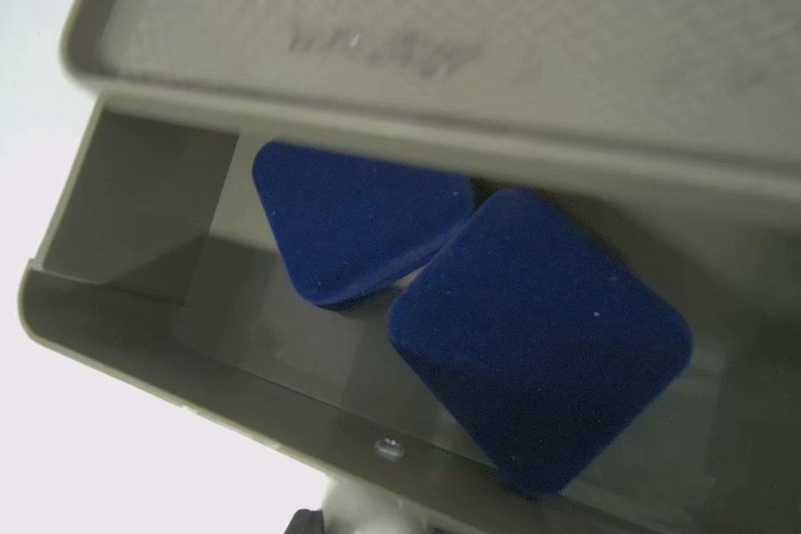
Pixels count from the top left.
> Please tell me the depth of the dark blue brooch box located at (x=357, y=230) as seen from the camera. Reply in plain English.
Somewhere near 13.3 cm.
